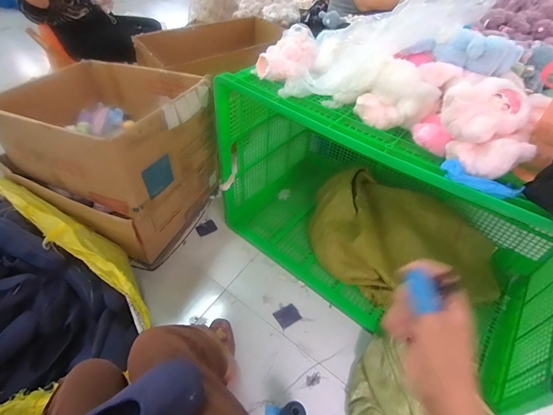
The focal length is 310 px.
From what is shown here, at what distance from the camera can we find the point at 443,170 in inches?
24.63

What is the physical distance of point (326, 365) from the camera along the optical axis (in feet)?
3.354

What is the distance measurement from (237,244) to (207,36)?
117.1cm

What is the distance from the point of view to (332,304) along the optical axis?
3.828 ft

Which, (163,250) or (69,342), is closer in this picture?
(69,342)

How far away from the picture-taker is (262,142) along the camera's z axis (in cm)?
124.5

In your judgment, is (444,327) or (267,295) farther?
(267,295)

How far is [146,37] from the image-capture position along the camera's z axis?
1.454 m

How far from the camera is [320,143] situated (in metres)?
1.494

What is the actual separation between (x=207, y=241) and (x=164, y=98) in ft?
1.973

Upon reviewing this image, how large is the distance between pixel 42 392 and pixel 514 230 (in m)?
1.433

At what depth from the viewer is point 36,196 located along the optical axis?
3.561ft

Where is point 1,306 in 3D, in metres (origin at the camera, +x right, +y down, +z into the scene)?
(-0.777, 0.276, 0.868)

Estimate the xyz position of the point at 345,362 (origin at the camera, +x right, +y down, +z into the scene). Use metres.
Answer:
(0.205, 0.468, 1.026)

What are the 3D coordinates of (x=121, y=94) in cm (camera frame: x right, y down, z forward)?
(-73.2, -53.5, 139.4)

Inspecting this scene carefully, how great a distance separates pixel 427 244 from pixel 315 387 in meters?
0.579

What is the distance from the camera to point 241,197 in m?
1.330

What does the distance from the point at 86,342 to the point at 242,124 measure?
822mm

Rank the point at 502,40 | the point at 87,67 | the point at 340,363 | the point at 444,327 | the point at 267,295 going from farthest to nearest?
1. the point at 87,67
2. the point at 267,295
3. the point at 340,363
4. the point at 502,40
5. the point at 444,327

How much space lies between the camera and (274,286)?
117.5cm

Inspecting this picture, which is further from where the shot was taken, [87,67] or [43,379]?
[87,67]

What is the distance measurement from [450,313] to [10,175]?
1.432m

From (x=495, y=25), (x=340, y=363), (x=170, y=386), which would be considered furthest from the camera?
(x=495, y=25)
